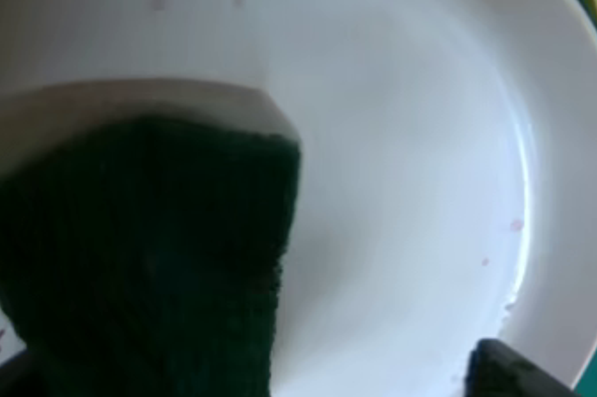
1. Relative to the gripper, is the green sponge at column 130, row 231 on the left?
yep
